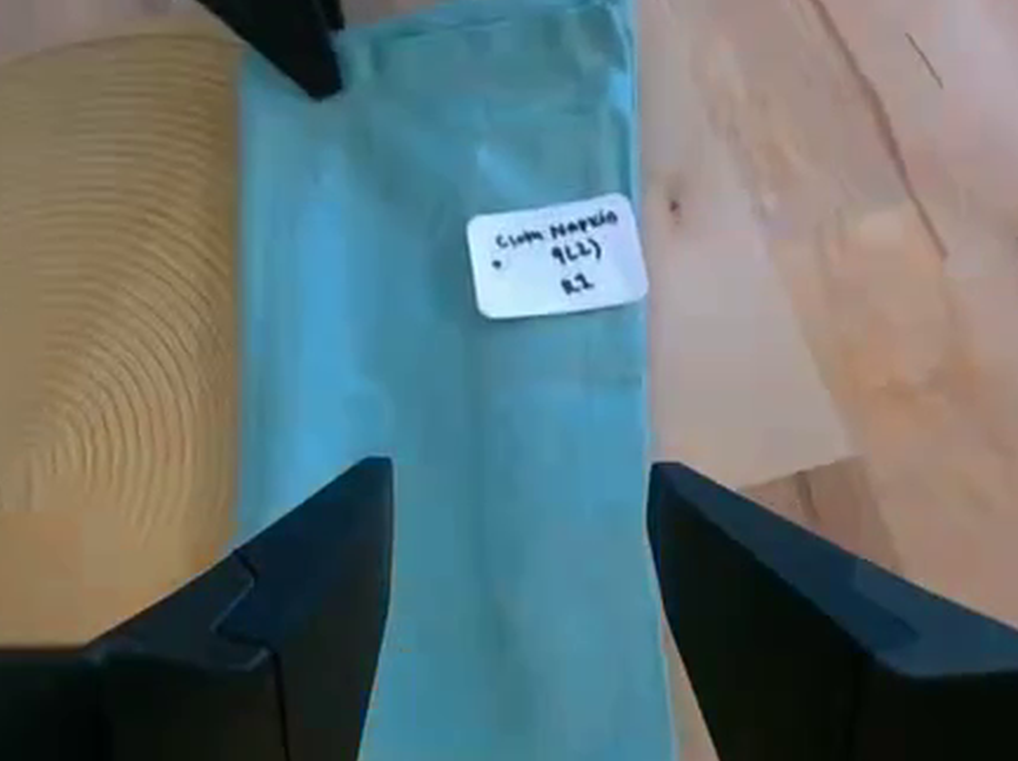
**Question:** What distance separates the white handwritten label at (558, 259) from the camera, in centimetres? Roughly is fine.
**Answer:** The depth is 24 cm.

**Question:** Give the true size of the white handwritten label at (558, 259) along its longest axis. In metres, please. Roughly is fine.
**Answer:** Maybe 0.05 m.

